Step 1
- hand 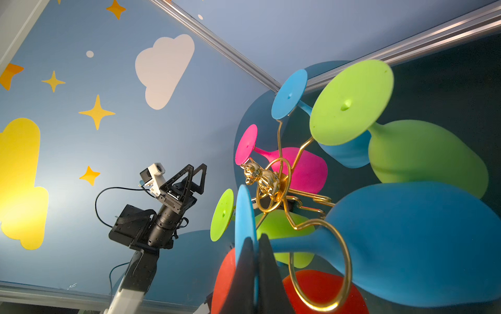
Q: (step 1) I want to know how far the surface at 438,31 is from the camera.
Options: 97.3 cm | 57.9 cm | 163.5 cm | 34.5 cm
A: 34.5 cm
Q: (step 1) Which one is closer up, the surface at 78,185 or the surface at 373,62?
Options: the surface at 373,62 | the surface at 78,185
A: the surface at 373,62
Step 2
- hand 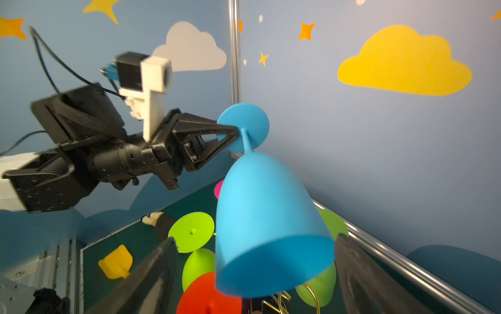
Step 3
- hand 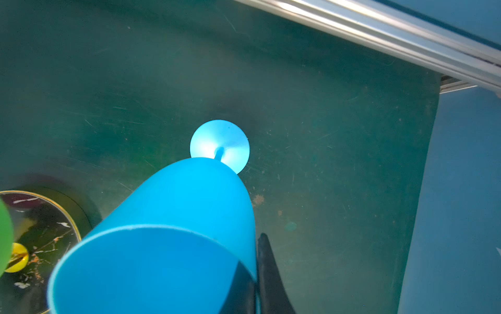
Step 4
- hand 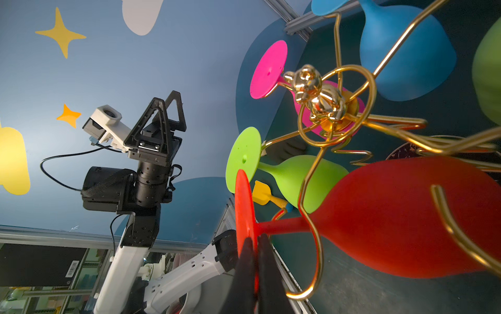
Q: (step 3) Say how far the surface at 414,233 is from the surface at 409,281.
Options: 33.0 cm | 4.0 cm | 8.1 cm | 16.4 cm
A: 8.1 cm
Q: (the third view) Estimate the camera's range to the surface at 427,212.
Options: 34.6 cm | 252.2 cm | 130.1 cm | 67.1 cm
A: 34.6 cm
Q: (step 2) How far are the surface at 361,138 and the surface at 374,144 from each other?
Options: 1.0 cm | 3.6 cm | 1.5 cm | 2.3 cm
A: 3.6 cm
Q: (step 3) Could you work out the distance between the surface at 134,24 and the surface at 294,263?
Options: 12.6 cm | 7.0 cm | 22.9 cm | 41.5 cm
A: 41.5 cm
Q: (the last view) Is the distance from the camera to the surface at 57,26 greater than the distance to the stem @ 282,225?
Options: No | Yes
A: Yes
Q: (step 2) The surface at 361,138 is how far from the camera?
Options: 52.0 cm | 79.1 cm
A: 52.0 cm
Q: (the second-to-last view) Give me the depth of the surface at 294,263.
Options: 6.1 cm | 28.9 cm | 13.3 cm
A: 28.9 cm
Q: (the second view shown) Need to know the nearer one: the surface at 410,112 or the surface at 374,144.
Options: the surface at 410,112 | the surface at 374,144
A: the surface at 410,112
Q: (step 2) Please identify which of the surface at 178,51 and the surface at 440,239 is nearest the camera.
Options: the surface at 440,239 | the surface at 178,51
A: the surface at 440,239
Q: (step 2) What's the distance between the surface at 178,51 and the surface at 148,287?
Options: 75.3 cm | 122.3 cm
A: 75.3 cm
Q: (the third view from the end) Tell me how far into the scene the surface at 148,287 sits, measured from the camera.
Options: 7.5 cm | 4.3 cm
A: 7.5 cm
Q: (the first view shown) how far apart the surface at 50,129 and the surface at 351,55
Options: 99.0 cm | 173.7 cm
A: 99.0 cm
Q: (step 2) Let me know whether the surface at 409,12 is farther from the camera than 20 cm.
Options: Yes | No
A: Yes
